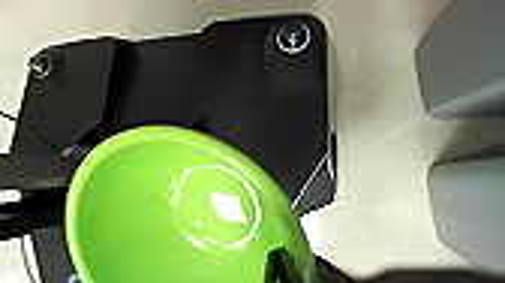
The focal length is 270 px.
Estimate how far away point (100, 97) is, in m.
0.542
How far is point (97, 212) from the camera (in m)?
0.151
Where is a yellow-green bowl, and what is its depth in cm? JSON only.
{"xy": [181, 215], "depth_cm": 16.9}
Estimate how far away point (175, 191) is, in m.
0.166
